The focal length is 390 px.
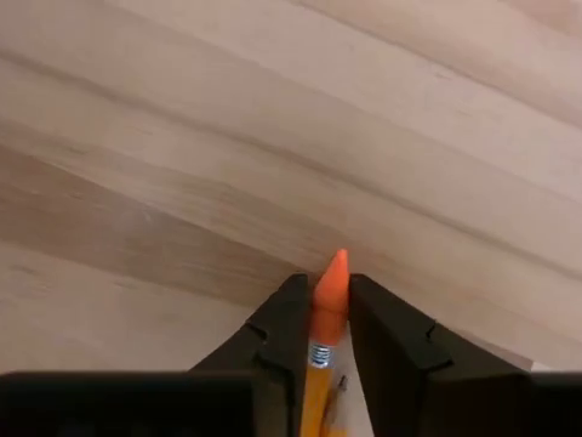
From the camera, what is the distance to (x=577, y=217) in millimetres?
112

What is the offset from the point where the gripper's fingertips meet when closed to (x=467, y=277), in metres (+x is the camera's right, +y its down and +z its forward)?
(0.040, -0.002, 0.005)

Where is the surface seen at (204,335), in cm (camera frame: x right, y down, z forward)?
(-2.5, 3.4, 11.4)

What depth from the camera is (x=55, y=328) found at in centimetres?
11.5

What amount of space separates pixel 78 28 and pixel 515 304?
0.146 metres

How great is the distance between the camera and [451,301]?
0.375 feet

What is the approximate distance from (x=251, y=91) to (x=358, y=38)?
3.3 cm

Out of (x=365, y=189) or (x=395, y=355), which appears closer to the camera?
(x=395, y=355)

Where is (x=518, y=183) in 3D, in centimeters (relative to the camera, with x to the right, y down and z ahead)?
(6.5, -1.0, 11.1)

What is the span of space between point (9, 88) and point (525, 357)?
167 mm

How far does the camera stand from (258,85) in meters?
0.108

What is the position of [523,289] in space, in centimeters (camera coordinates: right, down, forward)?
(6.8, 2.1, 11.4)

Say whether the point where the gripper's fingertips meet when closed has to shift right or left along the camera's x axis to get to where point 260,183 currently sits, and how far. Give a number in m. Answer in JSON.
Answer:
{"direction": "left", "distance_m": 0.020}

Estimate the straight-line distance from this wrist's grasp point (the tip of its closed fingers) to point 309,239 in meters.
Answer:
0.015

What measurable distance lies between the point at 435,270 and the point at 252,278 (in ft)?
0.174

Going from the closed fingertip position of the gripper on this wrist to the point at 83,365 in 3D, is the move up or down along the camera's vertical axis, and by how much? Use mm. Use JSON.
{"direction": "down", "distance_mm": 24}

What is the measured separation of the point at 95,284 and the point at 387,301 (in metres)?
0.082

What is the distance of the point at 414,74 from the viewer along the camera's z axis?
0.108 meters

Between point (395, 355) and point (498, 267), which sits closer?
point (395, 355)

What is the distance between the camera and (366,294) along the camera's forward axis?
90 millimetres

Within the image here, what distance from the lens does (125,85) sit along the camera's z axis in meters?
0.108

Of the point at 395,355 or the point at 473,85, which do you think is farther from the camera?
the point at 473,85

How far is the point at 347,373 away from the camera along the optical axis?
0.114m

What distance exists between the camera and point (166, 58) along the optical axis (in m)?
0.107
